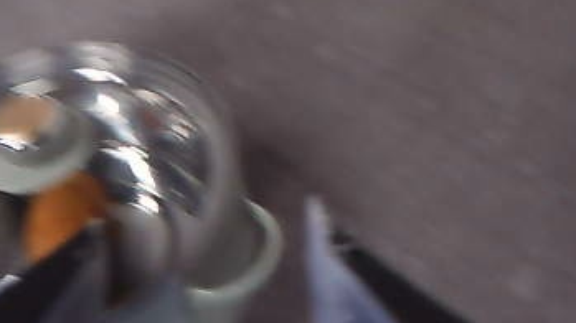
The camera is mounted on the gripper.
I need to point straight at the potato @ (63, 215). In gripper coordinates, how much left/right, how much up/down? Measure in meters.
left 0.096 m; down 0.178 m
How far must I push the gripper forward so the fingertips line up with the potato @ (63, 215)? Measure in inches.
around 12.3 in
